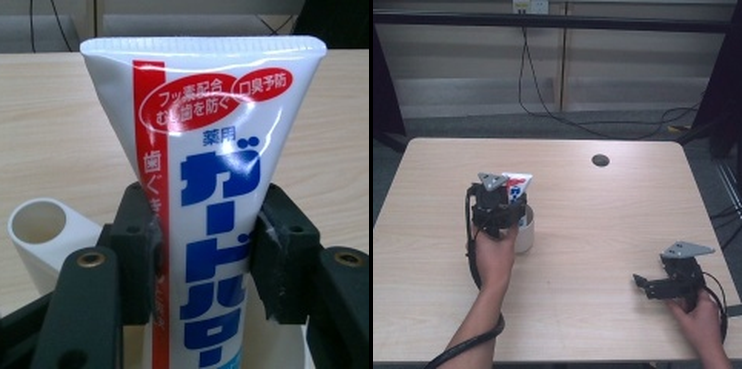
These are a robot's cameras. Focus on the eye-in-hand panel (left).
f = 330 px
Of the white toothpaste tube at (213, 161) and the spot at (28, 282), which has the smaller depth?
The white toothpaste tube at (213, 161).

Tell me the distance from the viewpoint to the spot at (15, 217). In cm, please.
12.2 centimeters.

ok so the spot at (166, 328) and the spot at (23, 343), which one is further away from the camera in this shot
The spot at (166, 328).

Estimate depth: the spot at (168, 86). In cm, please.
6.5 centimeters.

